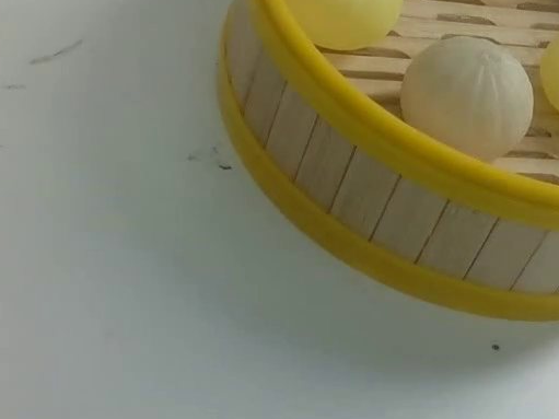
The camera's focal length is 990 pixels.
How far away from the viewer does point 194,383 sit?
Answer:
Roughly 12.5 in
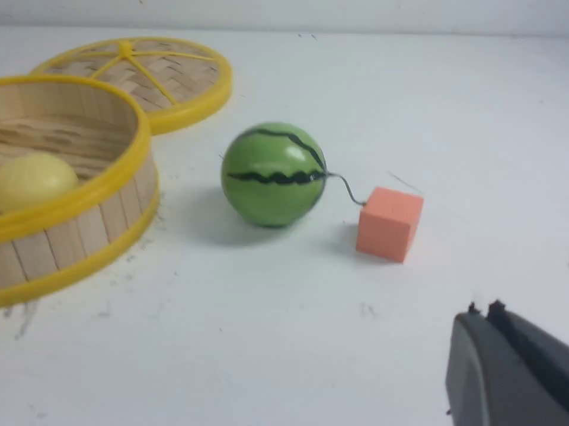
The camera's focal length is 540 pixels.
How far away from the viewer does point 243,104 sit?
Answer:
Roughly 22.6 in
